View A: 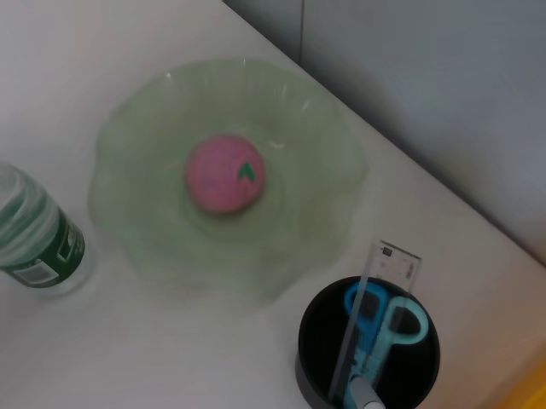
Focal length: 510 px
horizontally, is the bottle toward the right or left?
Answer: left
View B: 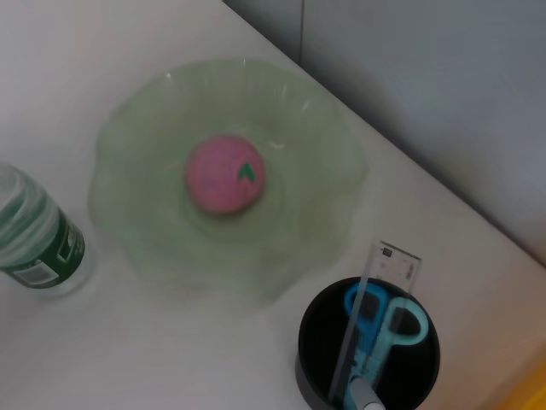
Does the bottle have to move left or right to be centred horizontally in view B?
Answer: right
